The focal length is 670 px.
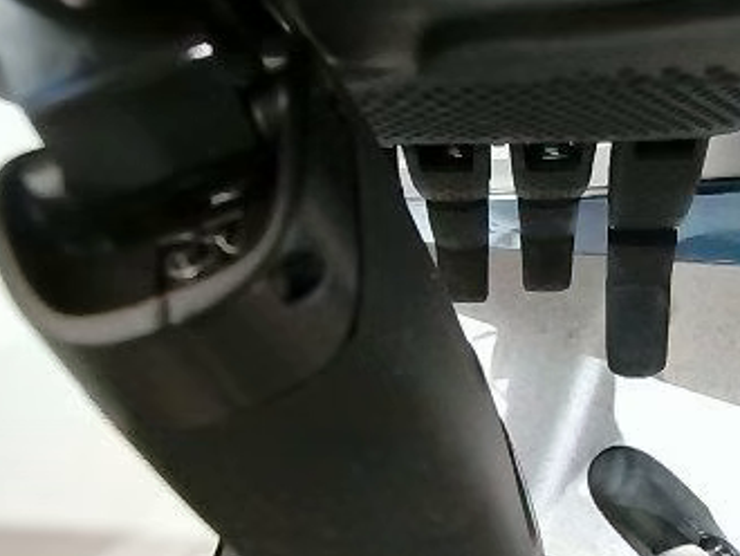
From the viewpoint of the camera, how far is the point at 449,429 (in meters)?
0.07

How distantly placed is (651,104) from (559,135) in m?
0.01

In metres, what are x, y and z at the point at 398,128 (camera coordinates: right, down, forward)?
(0.004, -0.017, 0.081)

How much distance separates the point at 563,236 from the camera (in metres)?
0.16

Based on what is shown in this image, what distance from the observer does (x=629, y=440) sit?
0.60 metres

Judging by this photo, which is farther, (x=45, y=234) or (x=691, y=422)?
(x=691, y=422)

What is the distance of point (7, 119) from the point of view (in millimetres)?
375

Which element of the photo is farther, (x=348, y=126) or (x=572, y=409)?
(x=572, y=409)

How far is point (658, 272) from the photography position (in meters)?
0.14

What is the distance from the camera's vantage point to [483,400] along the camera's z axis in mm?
78

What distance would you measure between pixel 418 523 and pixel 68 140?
49mm

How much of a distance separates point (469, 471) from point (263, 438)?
1.01 inches

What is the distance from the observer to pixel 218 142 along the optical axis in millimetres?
58

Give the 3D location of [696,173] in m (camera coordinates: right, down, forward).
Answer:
(0.060, -0.020, 0.122)

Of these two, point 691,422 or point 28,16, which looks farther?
point 691,422

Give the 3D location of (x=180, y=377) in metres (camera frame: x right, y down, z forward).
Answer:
(-0.015, 0.008, 0.057)

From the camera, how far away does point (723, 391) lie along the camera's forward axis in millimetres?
560

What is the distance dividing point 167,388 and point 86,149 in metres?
0.02

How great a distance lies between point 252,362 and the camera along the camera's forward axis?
0.06 meters

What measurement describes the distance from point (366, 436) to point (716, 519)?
0.60 m

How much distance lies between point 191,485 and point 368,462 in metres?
0.02
